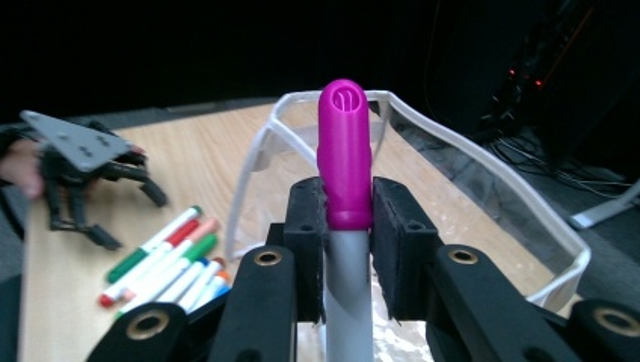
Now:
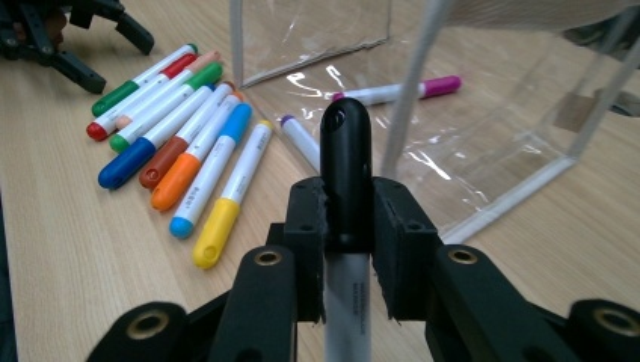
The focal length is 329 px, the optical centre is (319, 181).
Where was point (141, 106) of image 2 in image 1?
[145, 277]
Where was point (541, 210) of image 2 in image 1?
out of view
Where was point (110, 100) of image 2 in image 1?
[121, 268]
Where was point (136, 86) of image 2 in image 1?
[144, 254]
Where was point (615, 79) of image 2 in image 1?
hidden
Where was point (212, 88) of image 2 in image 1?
[205, 264]
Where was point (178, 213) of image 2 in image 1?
out of view
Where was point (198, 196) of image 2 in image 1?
out of view
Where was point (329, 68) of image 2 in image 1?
hidden
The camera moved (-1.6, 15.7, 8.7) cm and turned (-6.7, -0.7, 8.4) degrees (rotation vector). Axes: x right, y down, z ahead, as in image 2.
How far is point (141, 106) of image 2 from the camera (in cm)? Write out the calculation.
Same point in image 1: (145, 277)
Lens distortion: small
With the camera's turn undone = (145, 277) rotated by (6.7, 0.7, -8.4) degrees = (168, 259)
Disparity in y = 259 - 106 = 153 px
Pixels from centre = 259 - 181 = 78 px
Depth = (focal length * move down - pixels from centre * move ahead) / disparity = (329 * 15.7 - 78 * 8.7) / 153 = (5165.3 - 678.6) / 153 = 4486.7 / 153 = 29.3 cm
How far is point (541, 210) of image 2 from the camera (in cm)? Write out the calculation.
Same point in image 1: out of view, so can't triangulate
Estimated depth ~ 24.0 cm
